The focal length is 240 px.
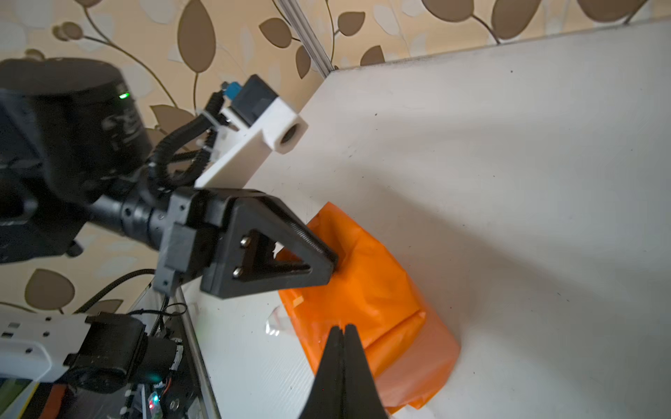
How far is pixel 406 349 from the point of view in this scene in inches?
5.60

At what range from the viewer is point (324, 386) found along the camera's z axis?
0.063 metres

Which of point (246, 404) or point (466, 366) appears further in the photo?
point (246, 404)

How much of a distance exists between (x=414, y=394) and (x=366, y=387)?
17.4 centimetres

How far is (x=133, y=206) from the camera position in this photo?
165mm

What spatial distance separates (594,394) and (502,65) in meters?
0.414

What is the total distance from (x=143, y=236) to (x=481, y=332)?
0.975 feet

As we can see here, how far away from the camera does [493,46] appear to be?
0.435 metres

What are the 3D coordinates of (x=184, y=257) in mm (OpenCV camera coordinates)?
(-97, 30, 143)

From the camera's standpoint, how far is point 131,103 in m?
0.156

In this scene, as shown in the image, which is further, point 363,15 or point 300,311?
point 363,15

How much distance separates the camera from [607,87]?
0.921 feet

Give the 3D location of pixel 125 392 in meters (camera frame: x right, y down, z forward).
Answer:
(-0.353, 0.285, 0.379)

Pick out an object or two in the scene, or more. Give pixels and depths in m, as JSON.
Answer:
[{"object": "paper", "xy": [381, 308], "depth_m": 0.149}]

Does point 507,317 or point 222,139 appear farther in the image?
point 507,317

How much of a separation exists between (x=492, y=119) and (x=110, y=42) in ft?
2.406

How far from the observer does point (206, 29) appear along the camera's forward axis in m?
0.572

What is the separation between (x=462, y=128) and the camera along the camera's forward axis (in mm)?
364
